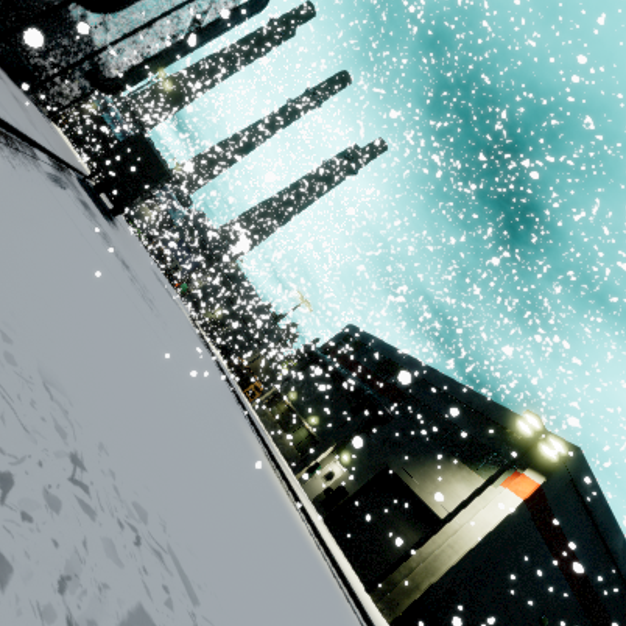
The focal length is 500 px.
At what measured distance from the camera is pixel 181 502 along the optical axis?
520 cm

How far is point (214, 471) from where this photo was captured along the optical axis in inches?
319

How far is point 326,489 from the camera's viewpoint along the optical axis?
29326 mm

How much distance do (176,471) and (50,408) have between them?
257 centimetres

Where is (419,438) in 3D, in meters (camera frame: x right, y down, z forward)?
(5.75, 6.76, 29.11)

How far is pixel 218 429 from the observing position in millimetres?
12343

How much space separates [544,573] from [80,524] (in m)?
26.5

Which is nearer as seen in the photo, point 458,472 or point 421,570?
point 421,570

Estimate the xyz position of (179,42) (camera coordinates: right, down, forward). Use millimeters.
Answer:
(-8055, -16260, 27790)

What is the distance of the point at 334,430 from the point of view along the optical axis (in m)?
33.6

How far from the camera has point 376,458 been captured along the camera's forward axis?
97.0 ft

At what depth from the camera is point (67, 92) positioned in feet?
92.7

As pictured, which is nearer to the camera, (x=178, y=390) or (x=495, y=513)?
(x=178, y=390)

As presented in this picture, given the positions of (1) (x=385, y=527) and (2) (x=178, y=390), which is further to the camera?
(1) (x=385, y=527)

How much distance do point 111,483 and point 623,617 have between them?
31.3 meters

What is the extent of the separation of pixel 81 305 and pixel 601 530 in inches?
1034

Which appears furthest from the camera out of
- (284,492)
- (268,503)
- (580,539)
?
(580,539)

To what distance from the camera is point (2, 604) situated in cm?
196

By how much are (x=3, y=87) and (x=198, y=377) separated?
10.7 metres

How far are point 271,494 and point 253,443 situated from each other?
19.8 ft

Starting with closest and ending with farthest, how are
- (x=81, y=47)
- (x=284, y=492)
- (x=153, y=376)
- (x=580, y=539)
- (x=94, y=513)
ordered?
(x=94, y=513) < (x=153, y=376) < (x=284, y=492) < (x=81, y=47) < (x=580, y=539)

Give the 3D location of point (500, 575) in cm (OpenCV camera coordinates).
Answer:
(789, 1106, 2353)

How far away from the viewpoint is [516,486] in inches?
925
